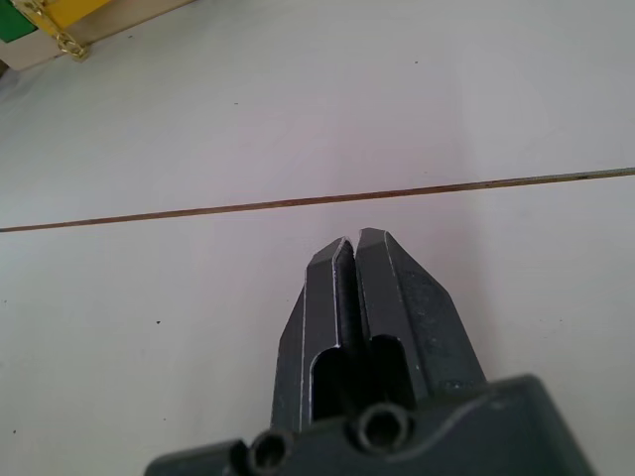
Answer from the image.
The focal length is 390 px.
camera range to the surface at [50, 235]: 201 millimeters.
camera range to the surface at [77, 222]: 196 millimeters.
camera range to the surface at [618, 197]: 100 millimeters.
